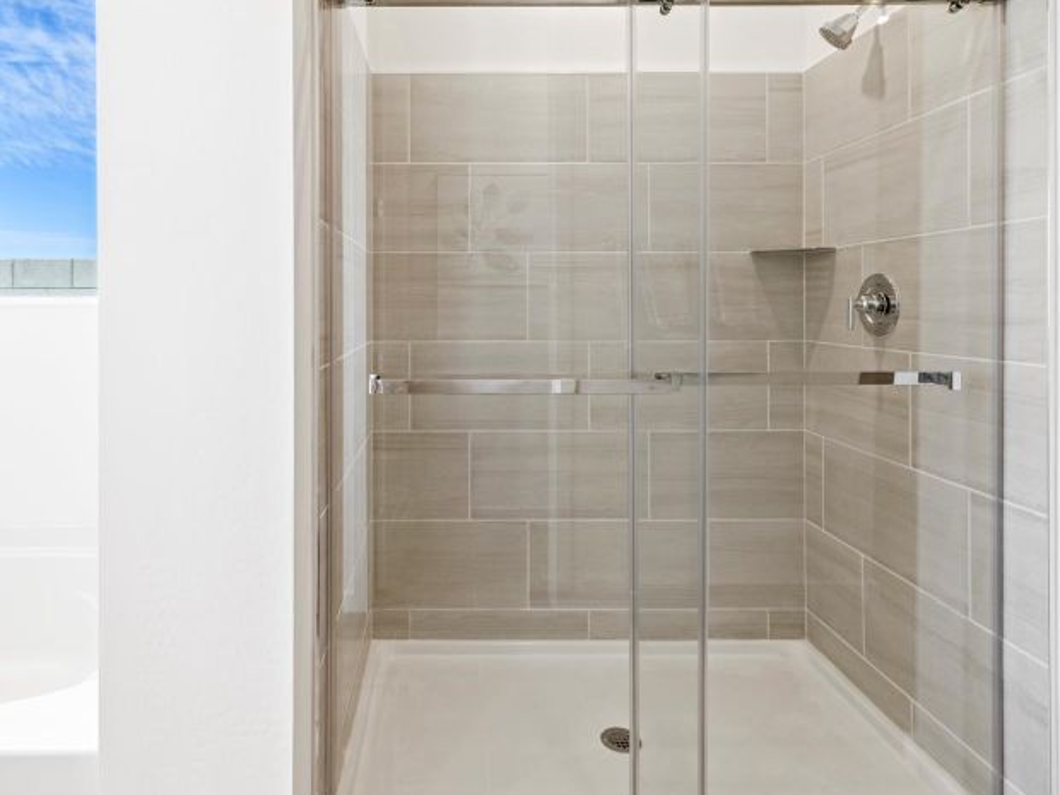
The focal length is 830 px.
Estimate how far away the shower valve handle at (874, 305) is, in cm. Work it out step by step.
Edge pixels: (876, 273), (876, 337)
Physical span ≈ 11.5 cm
Span in the image = 337 − 273 = 64 px
Distance = focal length × physical span / span in the image = 830 × 11.5 / 64 = 149.1 cm
